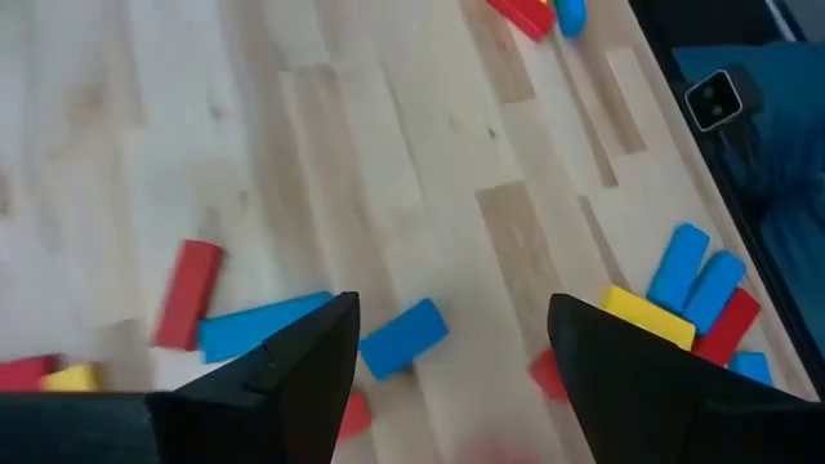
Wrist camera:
Determine how far the end effector tips are from the red block at (190, 293).
Answer:
Approximately 24.4 cm.
Determine how far the end effector tips are from the blue block at (402, 338).
Answer:
Approximately 18.4 cm.
